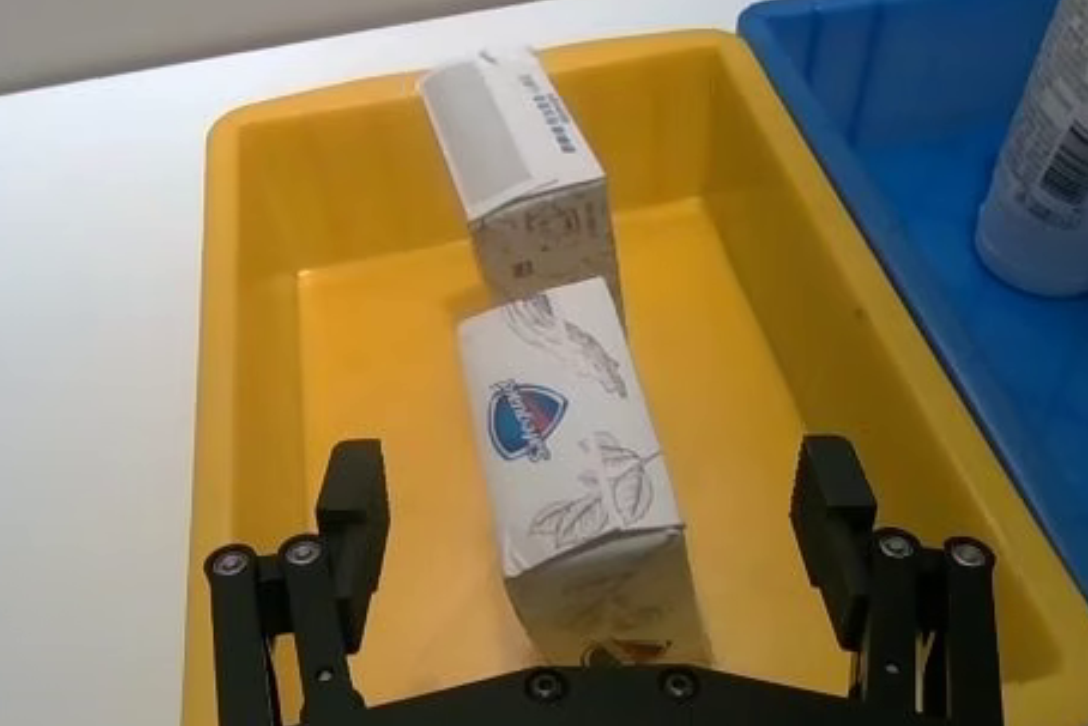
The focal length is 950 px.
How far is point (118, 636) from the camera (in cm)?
27.8
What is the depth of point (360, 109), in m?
0.31
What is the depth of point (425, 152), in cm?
33.2
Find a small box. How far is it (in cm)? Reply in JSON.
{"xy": [588, 518], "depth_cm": 16.6}
